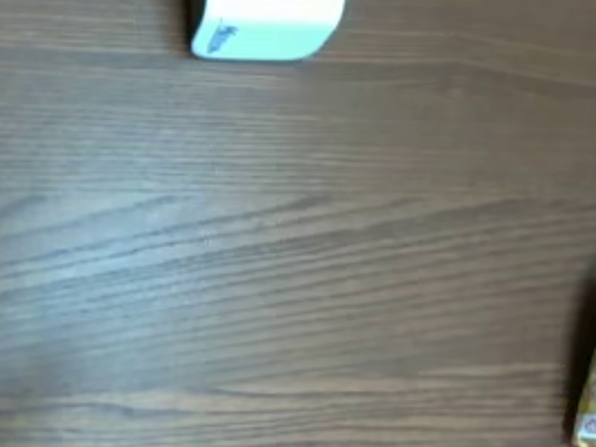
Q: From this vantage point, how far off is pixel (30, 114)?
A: roughly 42.3 centimetres
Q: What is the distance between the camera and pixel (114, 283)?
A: roughly 43.1 centimetres
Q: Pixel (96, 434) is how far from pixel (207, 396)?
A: roughly 7.1 centimetres
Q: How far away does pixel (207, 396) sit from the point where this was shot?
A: roughly 44.5 centimetres
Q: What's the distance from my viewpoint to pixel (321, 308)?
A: roughly 48.5 centimetres
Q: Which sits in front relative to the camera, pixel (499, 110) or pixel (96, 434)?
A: pixel (96, 434)
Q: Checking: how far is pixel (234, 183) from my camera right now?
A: roughly 47.2 centimetres
